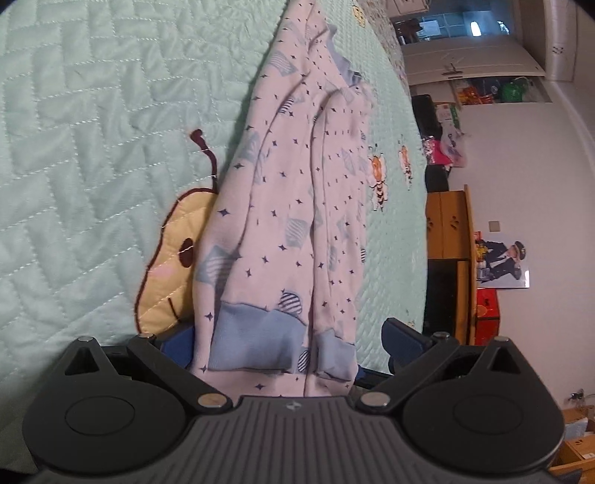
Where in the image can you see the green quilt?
[93,130]

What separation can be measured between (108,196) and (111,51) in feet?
0.253

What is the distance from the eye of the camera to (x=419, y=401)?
2.23 inches

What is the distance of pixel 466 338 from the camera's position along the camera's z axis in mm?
1168

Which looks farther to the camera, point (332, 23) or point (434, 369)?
point (332, 23)

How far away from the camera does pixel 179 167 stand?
0.129 m

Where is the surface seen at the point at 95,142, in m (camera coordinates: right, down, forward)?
(-0.085, -0.047, 0.090)

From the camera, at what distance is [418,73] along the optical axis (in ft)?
7.014

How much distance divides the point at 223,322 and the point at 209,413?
0.262 ft

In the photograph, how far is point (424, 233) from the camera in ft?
2.723

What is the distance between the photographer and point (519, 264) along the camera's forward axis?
148.8cm

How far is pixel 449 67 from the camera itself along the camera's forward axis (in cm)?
194.2

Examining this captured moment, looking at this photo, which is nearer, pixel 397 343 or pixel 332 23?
pixel 397 343

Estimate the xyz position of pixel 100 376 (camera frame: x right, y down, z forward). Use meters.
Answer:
(-0.057, 0.037, 0.061)

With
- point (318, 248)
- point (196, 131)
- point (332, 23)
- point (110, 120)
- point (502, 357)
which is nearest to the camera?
point (502, 357)

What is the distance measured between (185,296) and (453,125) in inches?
97.17

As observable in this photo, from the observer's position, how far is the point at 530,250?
1462mm

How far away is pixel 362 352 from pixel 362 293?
0.257 ft
